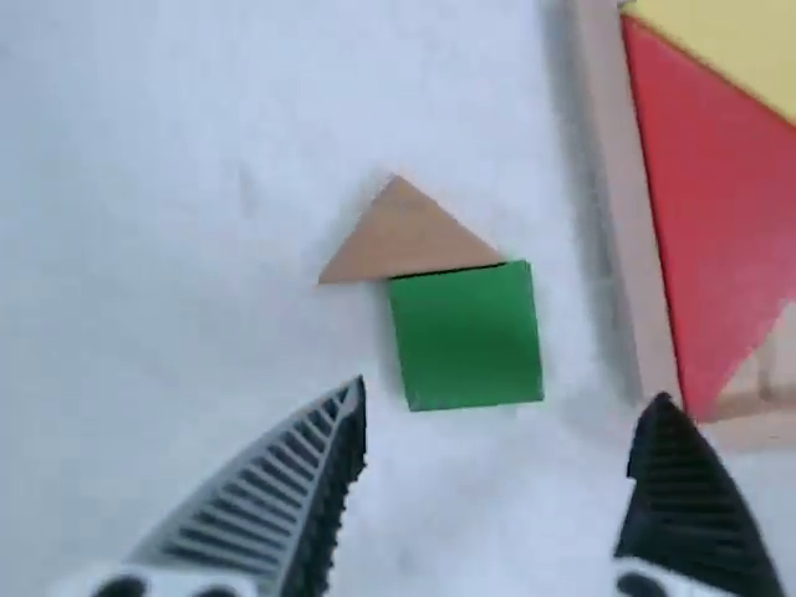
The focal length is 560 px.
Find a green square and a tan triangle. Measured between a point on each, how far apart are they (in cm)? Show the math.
Green square: at (468, 333), depth ≈ 14.2 cm
Tan triangle: at (406, 235), depth ≈ 14.0 cm
Offset across the image ≈ 2.9 cm
Depth offset = 14.2 - 14.0 = 0.2 cm
Straight-line distance = √(offset across the image² + depth offset²) = √(2.9² + 0.2²) = 2.9 cm
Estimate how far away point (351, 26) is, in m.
0.14
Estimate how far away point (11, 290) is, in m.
0.16
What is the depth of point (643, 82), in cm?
12.8
